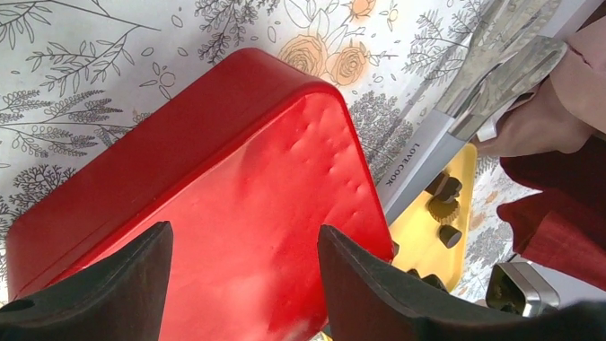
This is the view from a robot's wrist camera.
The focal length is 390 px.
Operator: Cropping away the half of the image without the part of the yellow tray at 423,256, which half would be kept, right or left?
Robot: right
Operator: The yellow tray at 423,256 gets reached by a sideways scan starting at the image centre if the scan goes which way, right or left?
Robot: right
